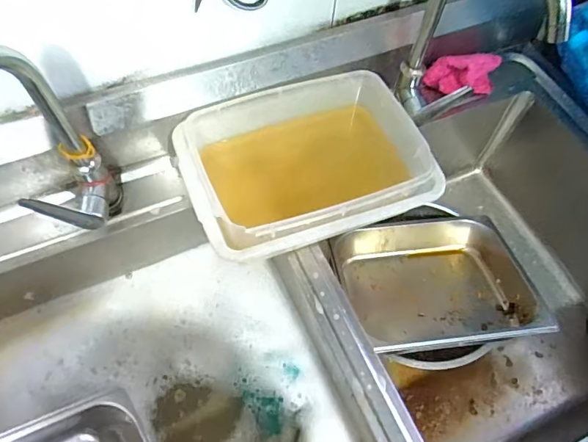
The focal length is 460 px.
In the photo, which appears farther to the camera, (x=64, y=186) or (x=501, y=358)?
(x=501, y=358)

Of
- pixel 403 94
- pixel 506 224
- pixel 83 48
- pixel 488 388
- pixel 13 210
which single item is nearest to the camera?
pixel 83 48

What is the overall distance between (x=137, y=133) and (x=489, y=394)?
0.715 meters

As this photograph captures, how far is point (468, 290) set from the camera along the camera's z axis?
820 millimetres

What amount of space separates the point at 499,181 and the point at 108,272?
98.1 centimetres

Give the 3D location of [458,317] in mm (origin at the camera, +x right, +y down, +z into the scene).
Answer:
(278, 163, 785)

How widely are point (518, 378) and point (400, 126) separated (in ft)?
1.634

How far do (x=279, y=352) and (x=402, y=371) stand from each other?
0.228 meters

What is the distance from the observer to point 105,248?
2.710 ft

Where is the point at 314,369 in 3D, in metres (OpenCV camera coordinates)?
(0.032, 0.229, 0.715)

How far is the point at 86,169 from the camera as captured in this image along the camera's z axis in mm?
601

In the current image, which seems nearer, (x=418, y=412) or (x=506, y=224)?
(x=418, y=412)

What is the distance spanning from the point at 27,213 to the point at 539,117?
3.498 feet

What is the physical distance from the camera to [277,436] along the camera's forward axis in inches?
26.71

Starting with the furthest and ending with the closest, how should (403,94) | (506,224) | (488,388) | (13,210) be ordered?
(506,224), (488,388), (403,94), (13,210)

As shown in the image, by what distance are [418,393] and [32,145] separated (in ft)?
2.320

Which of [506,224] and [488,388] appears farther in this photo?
[506,224]

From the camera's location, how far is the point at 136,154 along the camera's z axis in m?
0.681

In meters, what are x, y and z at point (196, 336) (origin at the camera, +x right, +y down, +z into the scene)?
(-0.155, 0.183, 0.736)

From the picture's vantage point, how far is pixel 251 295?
77.0 centimetres

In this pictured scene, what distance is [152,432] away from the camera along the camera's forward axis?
0.676 metres

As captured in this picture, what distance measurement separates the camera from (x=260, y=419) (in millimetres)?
688

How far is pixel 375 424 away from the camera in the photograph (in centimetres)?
55.6
